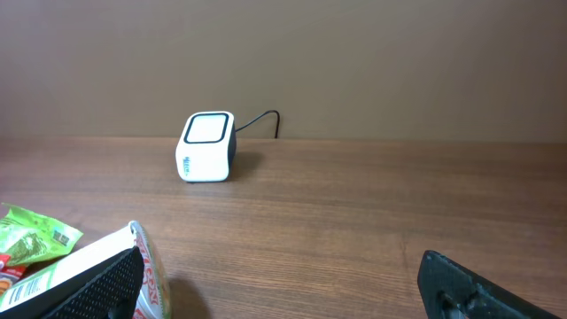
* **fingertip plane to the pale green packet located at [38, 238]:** 18.8 centimeters
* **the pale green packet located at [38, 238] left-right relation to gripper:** left
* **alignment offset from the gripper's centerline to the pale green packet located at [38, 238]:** 28.3 centimeters left / 15.1 centimeters down
